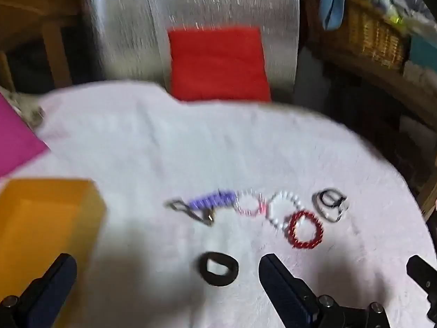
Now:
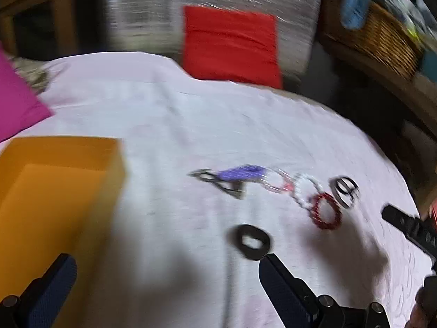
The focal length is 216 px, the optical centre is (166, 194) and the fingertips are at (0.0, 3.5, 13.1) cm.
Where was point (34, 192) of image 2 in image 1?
[29, 225]
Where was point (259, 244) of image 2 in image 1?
[225, 271]
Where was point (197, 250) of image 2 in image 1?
[165, 278]
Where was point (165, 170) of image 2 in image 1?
[142, 202]
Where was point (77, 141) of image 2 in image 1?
[62, 182]
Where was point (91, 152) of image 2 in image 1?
[74, 190]
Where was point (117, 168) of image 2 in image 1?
[95, 204]
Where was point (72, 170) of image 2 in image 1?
[61, 205]
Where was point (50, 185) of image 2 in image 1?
[42, 219]
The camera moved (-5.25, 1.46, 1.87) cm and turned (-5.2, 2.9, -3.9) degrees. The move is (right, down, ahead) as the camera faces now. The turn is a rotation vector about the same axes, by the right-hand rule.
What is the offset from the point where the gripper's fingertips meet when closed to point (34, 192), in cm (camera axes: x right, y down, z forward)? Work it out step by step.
Match in image 1: (29, 225)
Lens distortion: too large to triangulate
Depth ~ 27.6 cm
Right of the camera ~ -19.6 cm
Down from the camera ~ -0.3 cm
From the fingertips = (right, down, depth) - fingertips = (-19.6, -0.3, 27.6) - (0.0, 3.5, 13.1) = (-19.6, -3.8, 14.5) cm
Between the fingers? no
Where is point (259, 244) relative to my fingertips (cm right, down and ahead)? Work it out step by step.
Match in image 1: (225, 271)
Lens distortion: too large to triangulate
Depth ~ 22.3 cm
Right of the camera ~ 10.6 cm
Down from the camera ~ 5.7 cm
From the fingertips = (right, down, depth) - fingertips = (10.6, 5.7, 22.3) - (0.0, 3.5, 13.1) = (10.6, 2.2, 9.2) cm
Between the fingers? no
